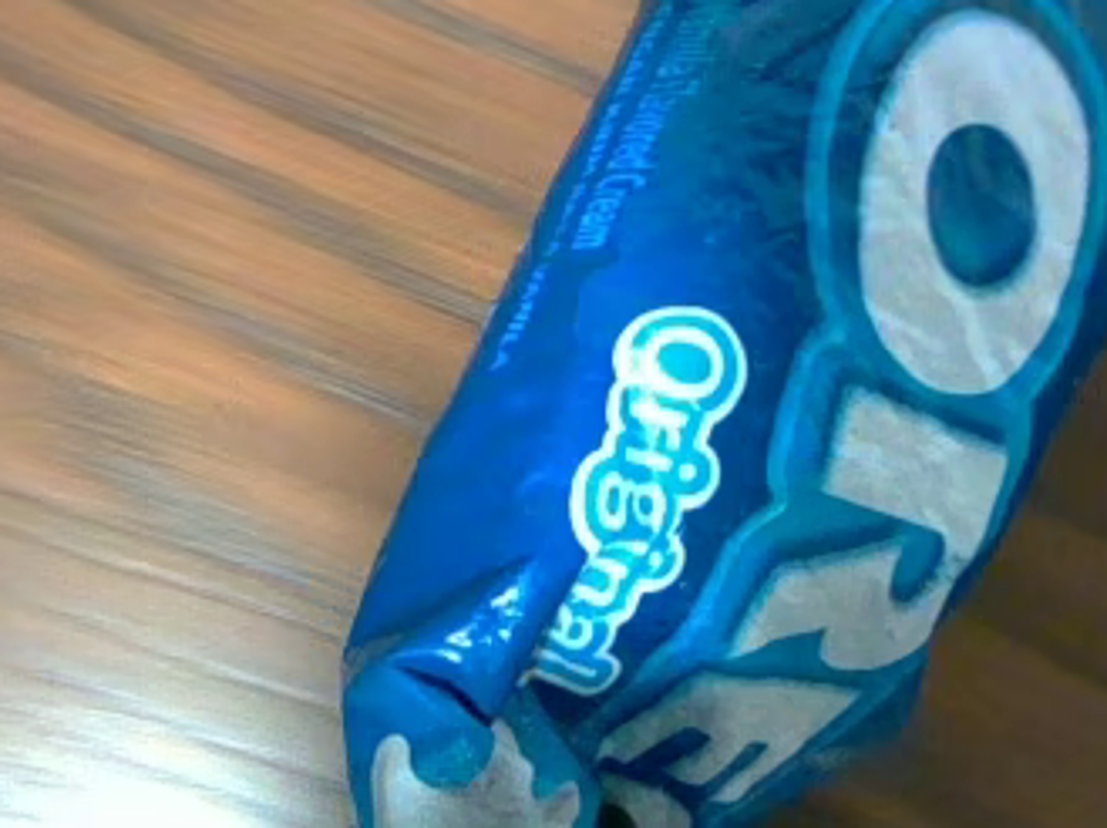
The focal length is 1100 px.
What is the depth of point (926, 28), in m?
0.074
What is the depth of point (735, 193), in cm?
7.4
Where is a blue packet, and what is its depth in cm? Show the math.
Position in the image: (916, 109)
Edges: (523, 257), (990, 550)
Span in the image = √((990 − 523)² + (550 − 257)²) = 551 px
Real span ≈ 4.1 cm
Distance from the camera = focal length × real span ÷ span in the image = 1100 × 4.1 ÷ 551 = 8.2 cm
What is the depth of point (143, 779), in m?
0.114
